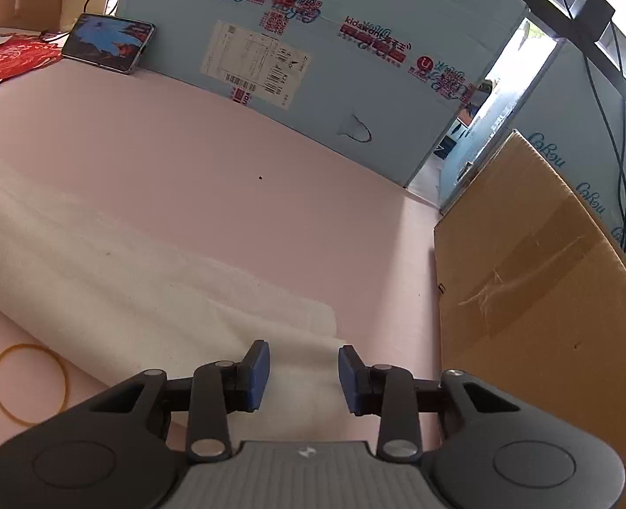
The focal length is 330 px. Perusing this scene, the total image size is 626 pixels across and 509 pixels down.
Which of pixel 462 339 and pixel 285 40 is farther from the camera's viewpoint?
pixel 285 40

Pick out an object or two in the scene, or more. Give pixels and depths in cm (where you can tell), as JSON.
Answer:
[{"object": "yellow rubber band", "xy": [30, 346]}, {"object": "bag", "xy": [128, 278], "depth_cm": 14.3}, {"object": "brown cardboard box", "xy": [545, 312], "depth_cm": 13.7}, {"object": "phone", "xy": [108, 46], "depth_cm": 31.6}]

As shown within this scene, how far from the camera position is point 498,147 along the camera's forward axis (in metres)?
0.32

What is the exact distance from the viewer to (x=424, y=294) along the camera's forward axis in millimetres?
266

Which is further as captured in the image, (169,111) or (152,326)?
(169,111)

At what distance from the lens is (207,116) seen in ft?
1.05

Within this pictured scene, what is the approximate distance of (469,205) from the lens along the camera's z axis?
27.7 centimetres

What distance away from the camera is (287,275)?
0.22 m

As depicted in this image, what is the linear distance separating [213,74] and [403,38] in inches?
9.03

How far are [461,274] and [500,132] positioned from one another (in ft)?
0.62

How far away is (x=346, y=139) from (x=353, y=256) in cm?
17.4

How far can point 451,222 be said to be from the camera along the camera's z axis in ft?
0.98

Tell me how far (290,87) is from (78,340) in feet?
1.11

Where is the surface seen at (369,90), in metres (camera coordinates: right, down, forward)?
(0.062, -0.180, 0.326)

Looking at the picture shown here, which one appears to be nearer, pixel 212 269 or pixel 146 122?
pixel 212 269

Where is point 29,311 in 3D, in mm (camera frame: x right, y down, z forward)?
(-140, 26, 115)

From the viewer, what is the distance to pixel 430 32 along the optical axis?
26.7 centimetres

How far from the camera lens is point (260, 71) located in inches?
13.44
